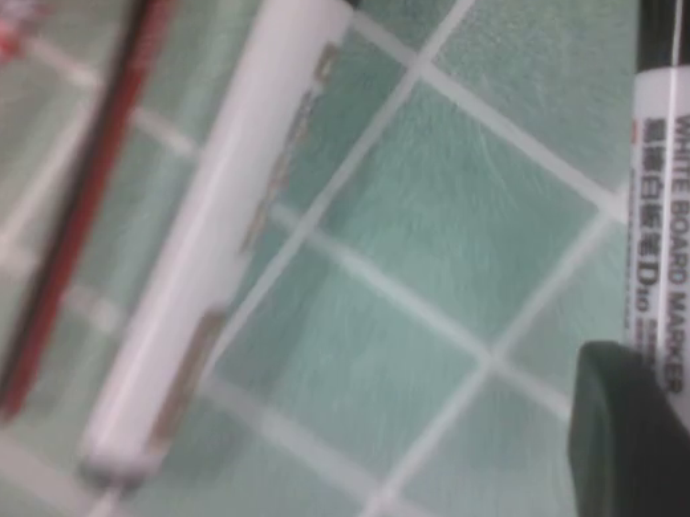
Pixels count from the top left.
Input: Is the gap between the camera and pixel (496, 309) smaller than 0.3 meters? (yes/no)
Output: Yes.
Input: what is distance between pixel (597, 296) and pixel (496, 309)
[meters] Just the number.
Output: 0.023
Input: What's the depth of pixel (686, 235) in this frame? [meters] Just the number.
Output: 0.107
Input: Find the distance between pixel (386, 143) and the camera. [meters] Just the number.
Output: 0.182
